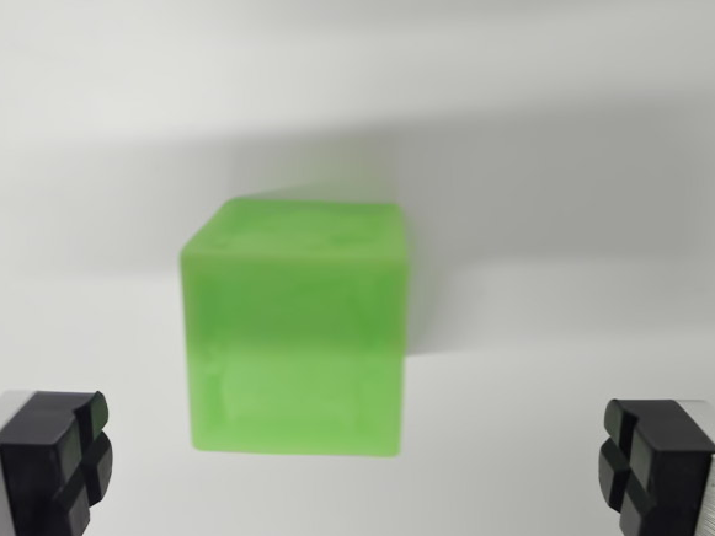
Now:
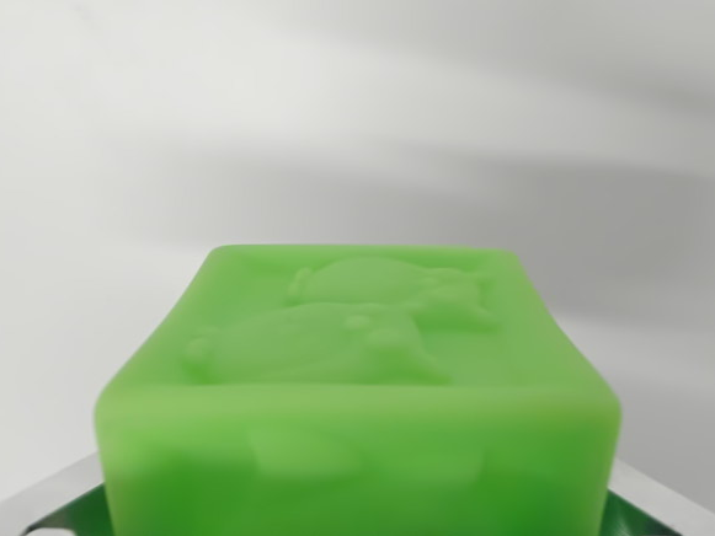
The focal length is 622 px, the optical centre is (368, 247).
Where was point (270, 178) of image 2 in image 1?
[670, 83]
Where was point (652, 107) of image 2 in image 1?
out of view
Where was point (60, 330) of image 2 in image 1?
[443, 342]
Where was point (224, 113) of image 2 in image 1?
[602, 18]
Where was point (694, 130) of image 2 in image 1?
out of view
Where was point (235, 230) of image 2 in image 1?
[634, 162]
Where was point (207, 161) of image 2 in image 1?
[588, 86]
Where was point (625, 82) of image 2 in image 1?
out of view
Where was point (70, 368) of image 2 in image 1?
[461, 383]
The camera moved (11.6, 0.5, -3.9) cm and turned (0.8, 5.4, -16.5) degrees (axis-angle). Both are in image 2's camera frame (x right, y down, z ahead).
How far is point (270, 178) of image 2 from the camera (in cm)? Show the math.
Same point in image 1: (670, 83)
Lens distortion: small
Without the rotation = (670, 83) rotated by (-0.8, -5.4, 16.5) degrees = (631, 179)
Disparity in x = 631 - 270 = 361 px
Pixels from centre = 631 - 368 = 263 px
Depth = (focal length * move right - pixels from centre * move ahead) / disparity = (622 * 11.6 - 263 * (-3.9)) / 361 = (7215.2 - (-1025.7)) / 361 = 8240.9 / 361 = 22.8 cm
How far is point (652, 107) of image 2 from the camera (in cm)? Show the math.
Same point in image 1: out of view, so can't triangulate
Depth ≈ 22.2 cm
